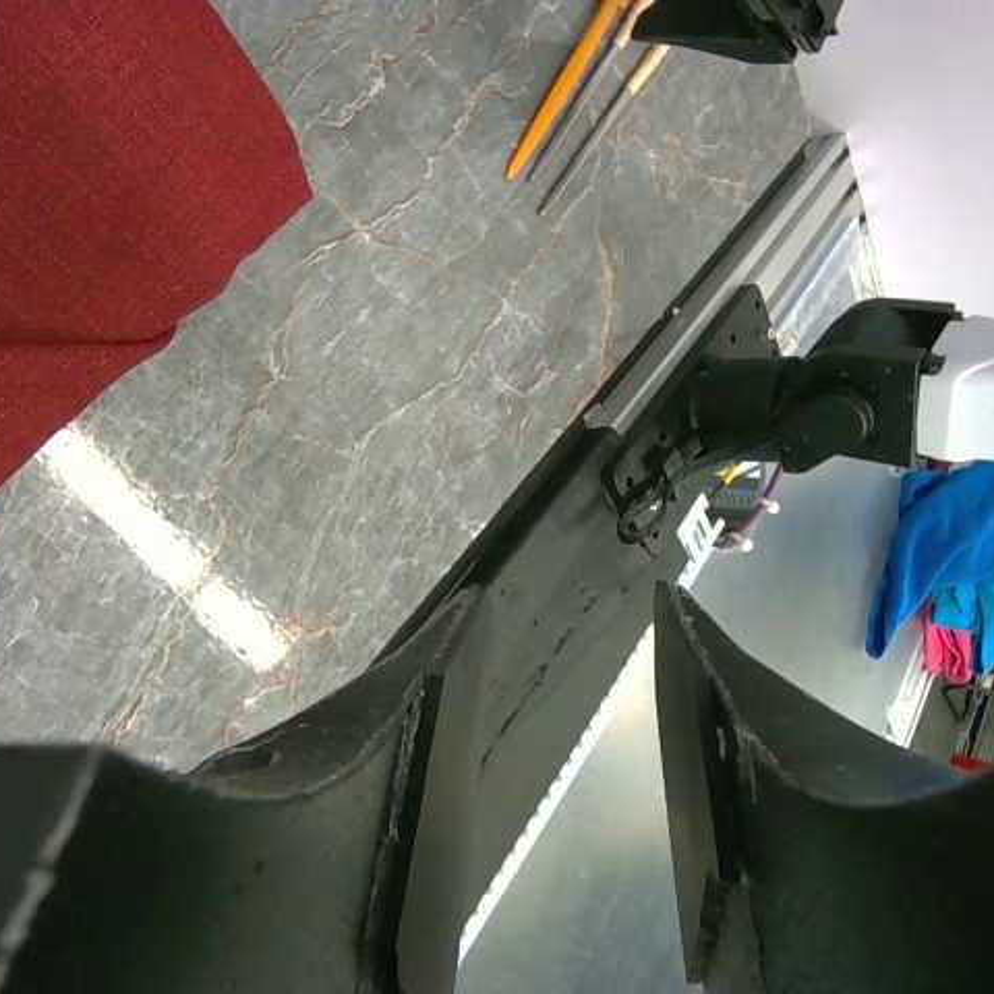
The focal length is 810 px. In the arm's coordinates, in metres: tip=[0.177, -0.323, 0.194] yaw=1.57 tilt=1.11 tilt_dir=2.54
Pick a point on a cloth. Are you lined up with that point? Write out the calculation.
Cloth: at (104, 156)
Where the gripper would land if it went straight down: (162, 543)
Offset right in the image ≈ -0.028 m
Offset up in the image ≈ 0.111 m
Image right, in the arm's axes = (cos(yaw), sin(yaw)) = (cos(1.57), sin(1.57)) = (0.001, 1.000)
Image up, in the arm's axes = (-sin(yaw), cos(yaw)) = (-1.000, 0.001)
Move = offset right × image right + offset up × image up = -0.028 × (0.001, 1.000) + 0.111 × (-1.000, 0.001) = (-0.111, -0.028) m
Target = tip + move = (0.177, -0.323) + (-0.111, -0.028) = (0.066, -0.351) m
Distance to move = √((-0.111)² + (-0.028)²) = 0.114 m
Lined up (within 0.02 m)? 0.114 ≥ 0.02, so no
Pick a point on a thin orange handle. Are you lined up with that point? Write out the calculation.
Thin orange handle: at (570, 77)
Where the gripper would land if it went straight down: (162, 543)
Offset right in the image ≈ 0.196 m
Offset up in the image ≈ 0.219 m
Image right, in the arm's axes = (cos(yaw), sin(yaw)) = (cos(1.57), sin(1.57)) = (0.001, 1.000)
Image up, in the arm's axes = (-sin(yaw), cos(yaw)) = (-1.000, 0.001)
Move = offset right × image right + offset up × image up = 0.196 × (0.001, 1.000) + 0.219 × (-1.000, 0.001) = (-0.219, 0.196) m
Target = tip + move = (0.177, -0.323) + (-0.219, 0.196) = (-0.042, -0.127) m
Distance to move = √((-0.219)² + 0.196²) = 0.294 m
Lined up (within 0.02 m)? 0.294 ≥ 0.02, so no
